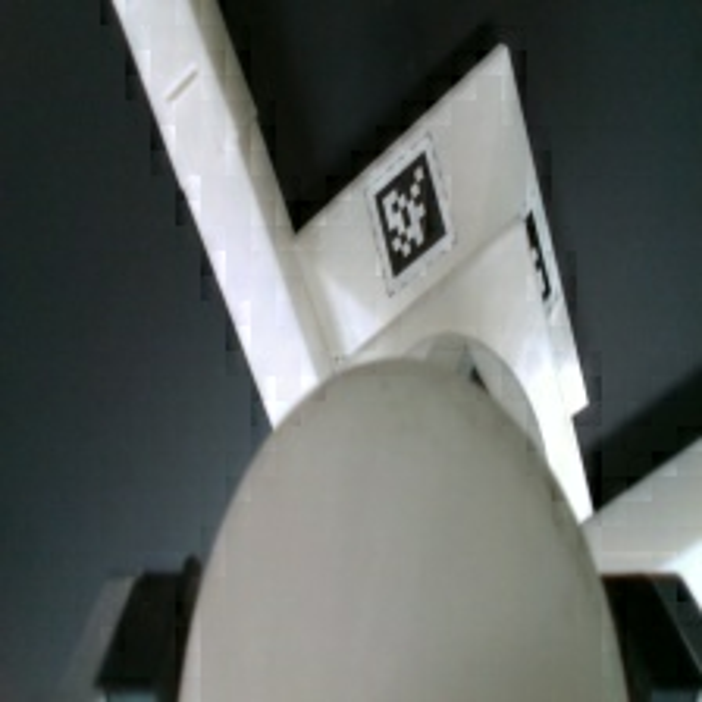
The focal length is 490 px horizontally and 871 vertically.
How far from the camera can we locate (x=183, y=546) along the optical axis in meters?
0.229

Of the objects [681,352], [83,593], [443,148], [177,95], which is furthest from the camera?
[83,593]

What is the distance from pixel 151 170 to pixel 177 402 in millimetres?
56

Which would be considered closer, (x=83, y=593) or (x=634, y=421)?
(x=634, y=421)

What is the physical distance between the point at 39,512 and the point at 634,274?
0.263 metres

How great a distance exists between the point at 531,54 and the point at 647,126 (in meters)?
0.046

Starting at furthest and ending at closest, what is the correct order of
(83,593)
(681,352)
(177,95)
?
(83,593) → (681,352) → (177,95)

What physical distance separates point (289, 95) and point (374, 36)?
33 millimetres

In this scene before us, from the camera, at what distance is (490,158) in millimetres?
177

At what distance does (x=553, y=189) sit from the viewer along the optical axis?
18.9 cm

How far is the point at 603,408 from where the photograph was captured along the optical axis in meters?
0.207

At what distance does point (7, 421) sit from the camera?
0.218 metres

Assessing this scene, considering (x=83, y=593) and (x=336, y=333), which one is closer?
(x=336, y=333)

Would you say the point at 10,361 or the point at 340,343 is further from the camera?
the point at 10,361

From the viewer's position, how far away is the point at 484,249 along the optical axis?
171 mm

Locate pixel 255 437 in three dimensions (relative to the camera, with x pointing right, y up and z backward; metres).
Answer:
(-0.044, -0.023, -0.216)

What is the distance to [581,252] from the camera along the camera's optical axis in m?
0.194

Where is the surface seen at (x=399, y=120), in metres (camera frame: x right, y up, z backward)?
(0.016, 0.047, -0.185)

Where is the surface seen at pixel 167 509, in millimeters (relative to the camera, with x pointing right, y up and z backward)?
(-85, -42, -225)

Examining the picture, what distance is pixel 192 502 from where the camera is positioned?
22.4 centimetres

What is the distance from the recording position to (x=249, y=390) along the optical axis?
0.691 ft

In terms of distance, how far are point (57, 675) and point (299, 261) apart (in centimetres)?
18.0

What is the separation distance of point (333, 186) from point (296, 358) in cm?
4.2
